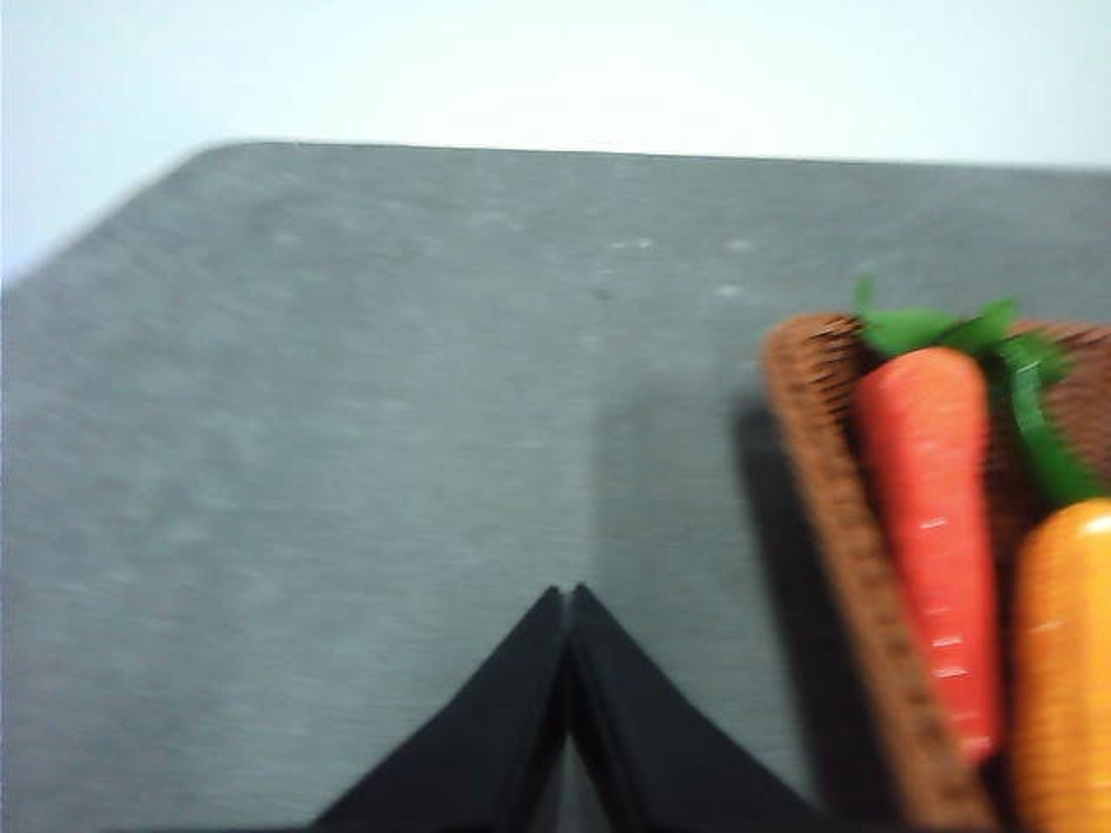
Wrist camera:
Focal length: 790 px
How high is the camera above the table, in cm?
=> Approx. 21.1 centimeters
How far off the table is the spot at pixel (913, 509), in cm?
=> Approx. 4.6 centimeters
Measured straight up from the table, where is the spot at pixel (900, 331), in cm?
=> Approx. 6.9 centimeters
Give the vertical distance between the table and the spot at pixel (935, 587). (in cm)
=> Approx. 3.8 centimeters
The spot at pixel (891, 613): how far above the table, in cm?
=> Approx. 6.6 centimeters
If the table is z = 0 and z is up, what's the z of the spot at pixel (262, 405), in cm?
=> Approx. 0.0 centimeters
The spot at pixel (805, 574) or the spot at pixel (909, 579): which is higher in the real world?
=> The spot at pixel (909, 579)
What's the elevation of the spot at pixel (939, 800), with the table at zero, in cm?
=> Approx. 5.7 centimeters
